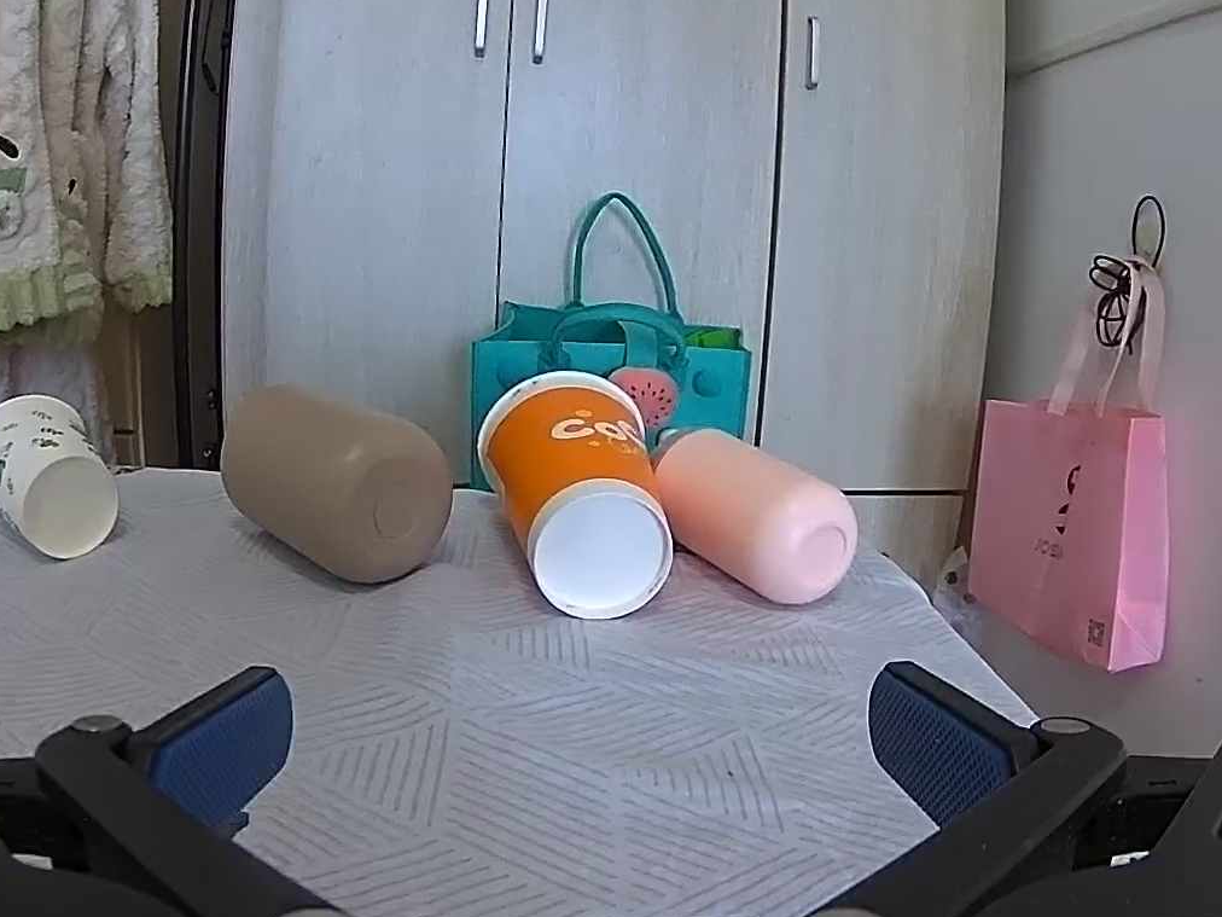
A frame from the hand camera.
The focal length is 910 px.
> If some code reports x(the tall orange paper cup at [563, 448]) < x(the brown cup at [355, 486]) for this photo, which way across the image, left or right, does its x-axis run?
left
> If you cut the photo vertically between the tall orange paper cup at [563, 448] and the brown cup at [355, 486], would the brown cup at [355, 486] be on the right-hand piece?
no
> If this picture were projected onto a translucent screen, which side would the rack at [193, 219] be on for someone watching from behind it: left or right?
right
